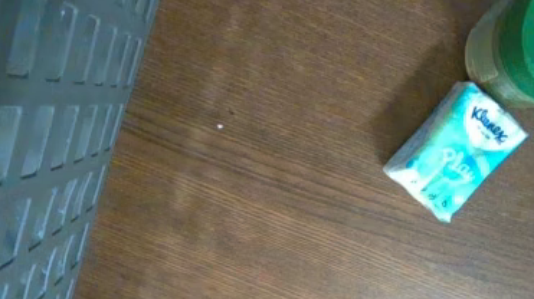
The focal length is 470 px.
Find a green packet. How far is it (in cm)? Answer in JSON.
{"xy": [469, 135], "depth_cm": 27.7}
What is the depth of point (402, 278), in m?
0.33
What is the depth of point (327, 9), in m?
0.30
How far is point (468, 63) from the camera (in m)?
0.29
